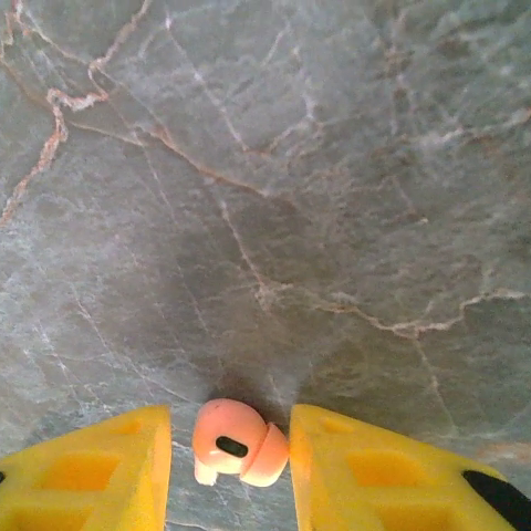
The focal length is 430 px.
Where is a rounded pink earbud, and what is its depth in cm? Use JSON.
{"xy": [227, 438], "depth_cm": 9.1}
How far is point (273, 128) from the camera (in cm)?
6.7
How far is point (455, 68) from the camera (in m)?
0.054
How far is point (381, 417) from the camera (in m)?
0.085
